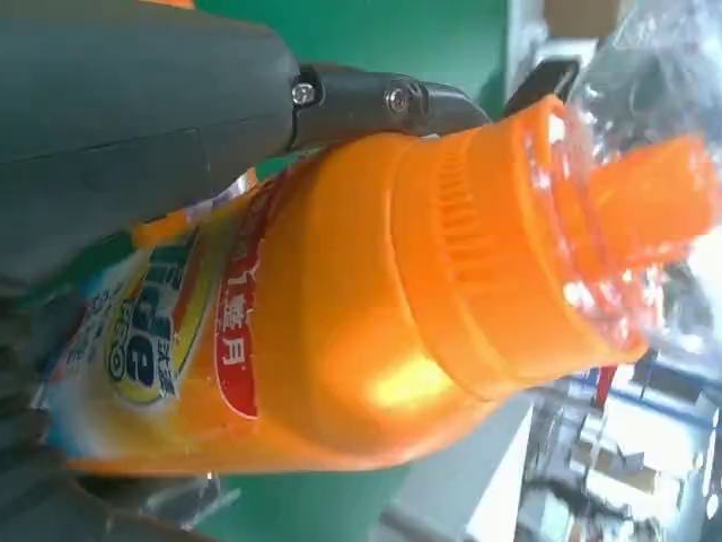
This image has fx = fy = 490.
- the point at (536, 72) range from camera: 763 millimeters
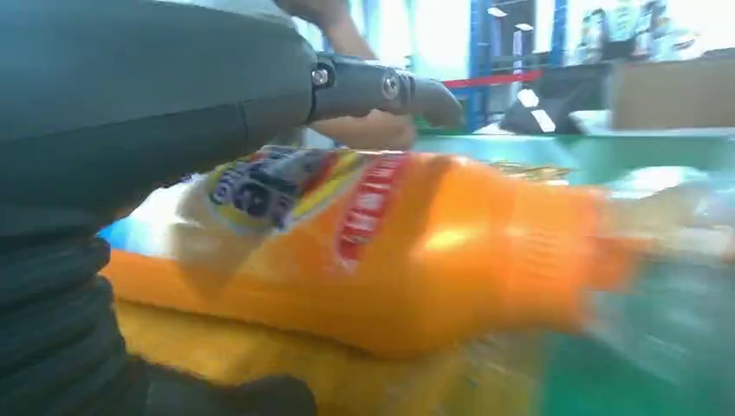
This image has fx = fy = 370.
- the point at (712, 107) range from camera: 603 millimeters
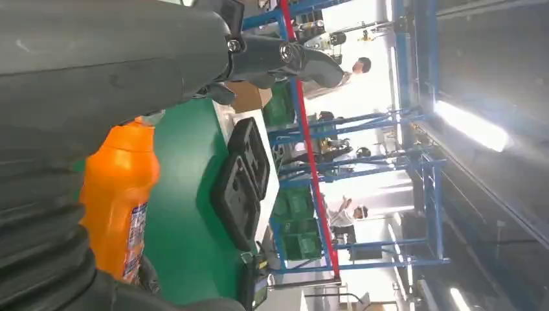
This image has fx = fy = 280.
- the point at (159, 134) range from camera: 557 millimeters
